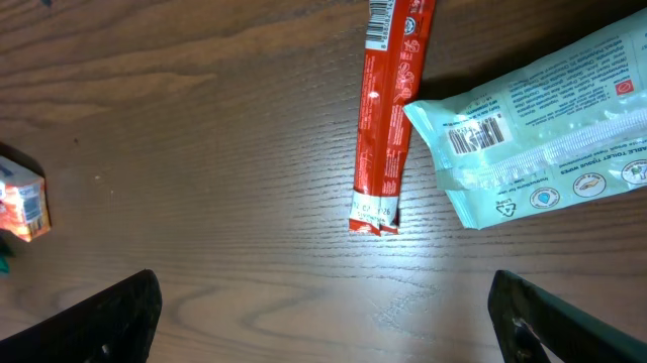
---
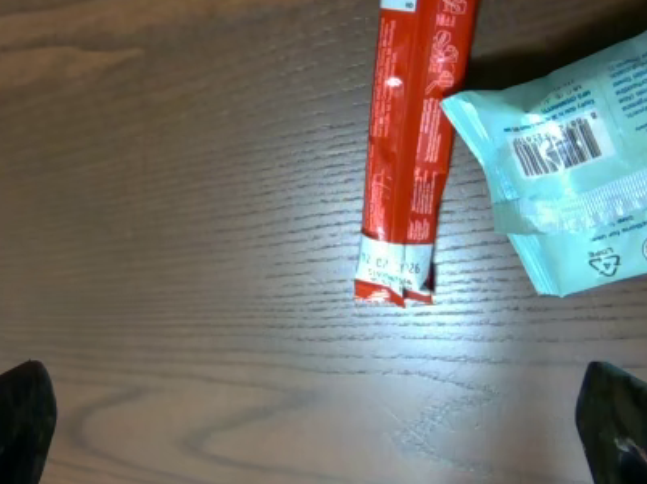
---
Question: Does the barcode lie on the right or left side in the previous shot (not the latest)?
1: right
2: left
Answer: 1

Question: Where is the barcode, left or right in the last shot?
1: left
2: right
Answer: 2

